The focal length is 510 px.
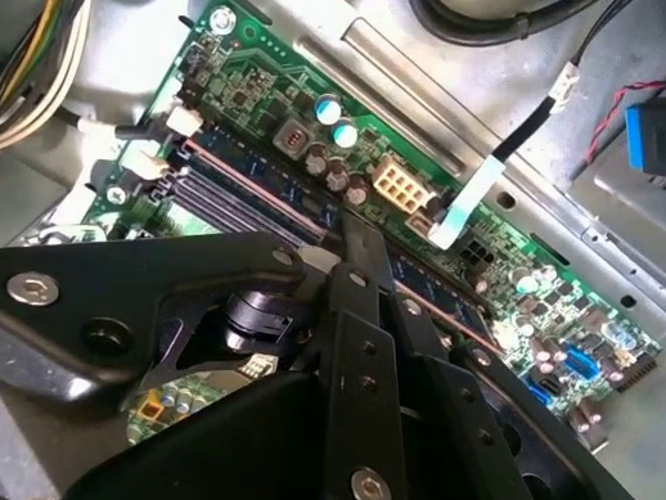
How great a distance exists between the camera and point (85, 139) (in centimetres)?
18.4

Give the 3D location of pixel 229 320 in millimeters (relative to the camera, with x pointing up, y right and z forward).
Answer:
(-15, -22, 107)

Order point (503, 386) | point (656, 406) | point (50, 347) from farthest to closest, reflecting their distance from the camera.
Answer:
point (656, 406)
point (503, 386)
point (50, 347)

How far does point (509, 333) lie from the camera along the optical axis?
0.672 ft

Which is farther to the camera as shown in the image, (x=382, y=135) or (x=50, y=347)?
(x=382, y=135)

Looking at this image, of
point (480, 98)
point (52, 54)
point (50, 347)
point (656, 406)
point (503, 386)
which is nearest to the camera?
point (50, 347)

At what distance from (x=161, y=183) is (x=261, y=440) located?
0.410 feet

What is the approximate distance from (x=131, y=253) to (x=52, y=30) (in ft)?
0.368

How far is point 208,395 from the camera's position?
0.755ft

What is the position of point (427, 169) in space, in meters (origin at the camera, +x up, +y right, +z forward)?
(0.030, 0.035, 0.187)

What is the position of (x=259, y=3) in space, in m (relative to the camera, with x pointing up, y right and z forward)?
(0.081, -0.024, 0.167)

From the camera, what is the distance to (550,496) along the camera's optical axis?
3.58 inches

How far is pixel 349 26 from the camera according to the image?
17.1 centimetres

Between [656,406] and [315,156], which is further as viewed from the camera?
[656,406]

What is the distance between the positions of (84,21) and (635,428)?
0.910ft

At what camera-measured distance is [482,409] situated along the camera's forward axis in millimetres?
88

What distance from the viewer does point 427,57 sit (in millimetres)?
184

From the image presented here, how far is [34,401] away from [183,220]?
0.431 feet

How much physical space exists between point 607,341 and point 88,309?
0.752 ft

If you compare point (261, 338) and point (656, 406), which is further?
point (656, 406)

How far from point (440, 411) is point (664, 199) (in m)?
0.127

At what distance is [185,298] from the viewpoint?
3.55 inches

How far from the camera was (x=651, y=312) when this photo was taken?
0.778ft
